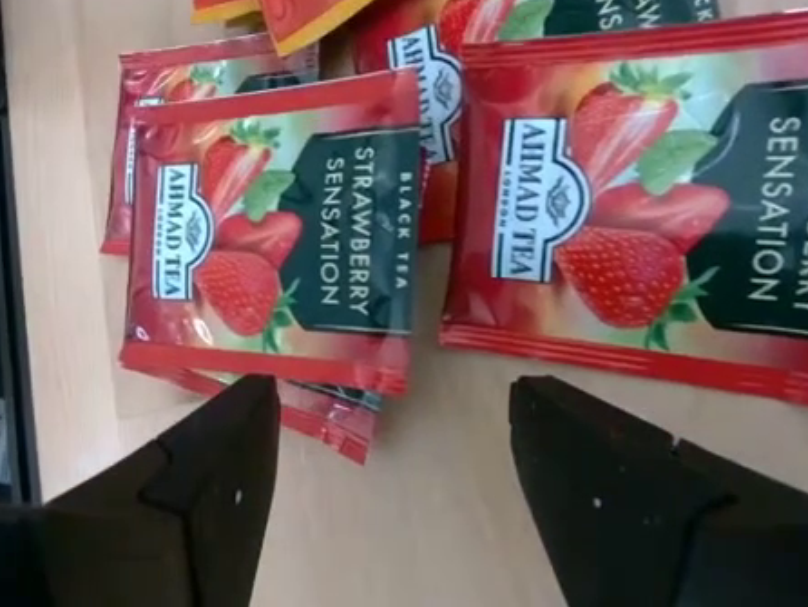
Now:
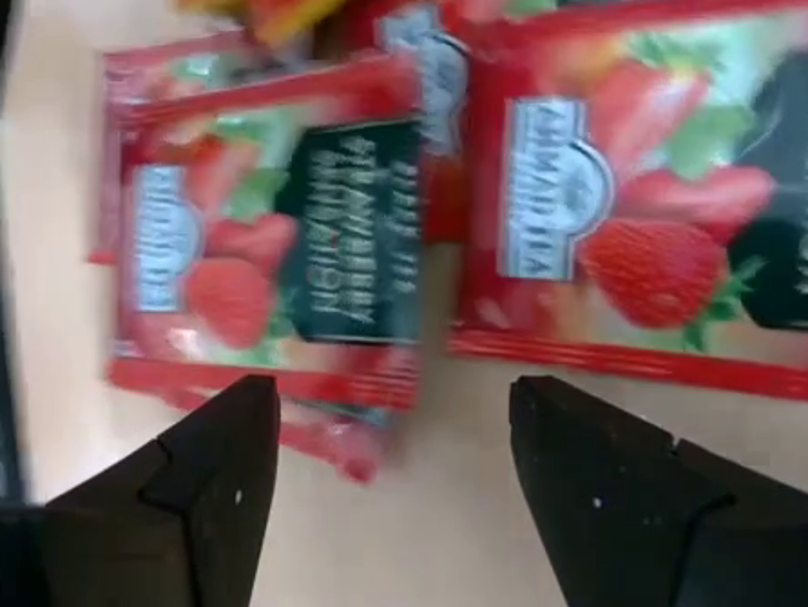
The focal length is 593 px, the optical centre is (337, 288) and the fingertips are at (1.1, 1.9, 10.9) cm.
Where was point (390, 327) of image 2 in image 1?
[385, 319]
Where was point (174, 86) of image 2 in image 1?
[190, 89]
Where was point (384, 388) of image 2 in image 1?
[378, 375]
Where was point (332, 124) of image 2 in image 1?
[338, 131]
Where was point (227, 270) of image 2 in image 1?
[237, 263]
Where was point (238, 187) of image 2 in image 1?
[249, 186]
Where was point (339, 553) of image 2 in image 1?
[333, 530]
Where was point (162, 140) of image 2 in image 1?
[177, 139]
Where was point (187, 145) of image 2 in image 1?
[201, 145]
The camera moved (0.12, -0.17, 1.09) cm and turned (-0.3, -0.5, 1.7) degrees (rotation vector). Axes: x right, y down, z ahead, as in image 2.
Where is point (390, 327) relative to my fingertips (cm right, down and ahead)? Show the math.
Match in image 1: (385, 319)
Lens distortion: small, but there's too little parallax to triangulate reliably
Estimated depth ~ 11.0 cm
Right of the camera = (x - centre x) * depth / focal length = (390 - 337) * 11.0 / 593 = 1.0 cm
Down from the camera = (y - centre y) * depth / focal length = (327 - 288) * 11.0 / 593 = 0.7 cm
Offset = (right, down, depth) - fingertips = (1.0, 0.7, 11.0) - (1.1, 1.9, 10.9) = (-0.1, -1.2, 0.1) cm
Would the fingertips close on that exact spot? maybe
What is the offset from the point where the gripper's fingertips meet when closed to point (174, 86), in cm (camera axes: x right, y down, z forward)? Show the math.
Match in image 1: (190, 89)
Lens distortion: small
With the camera's turn undone = (190, 89) rotated by (0.3, 0.5, -1.7) degrees = (189, 90)
Disparity in x = 189 - 174 = 15 px
Pixels from centre = 189 - 337 = -148 px
Depth = (focal length * move right - pixels from centre * move ahead) / disparity = (593 * 0.12 - (-148) * 1.09) / 15 = (71.16 - (-161.32)) / 15 = 232.48 / 15 = 15.5 cm
Right of the camera = (x - centre x) * depth / focal length = (174 - 337) * 15.5 / 593 = -4.3 cm
Down from the camera = (y - centre y) * depth / focal length = (86 - 288) * 15.5 / 593 = -5.3 cm
Offset = (right, down, depth) - fingertips = (-4.3, -5.3, 15.5) - (1.1, 1.9, 10.9) = (-5.4, -7.2, 4.6) cm
Would the fingertips close on that exact spot? no
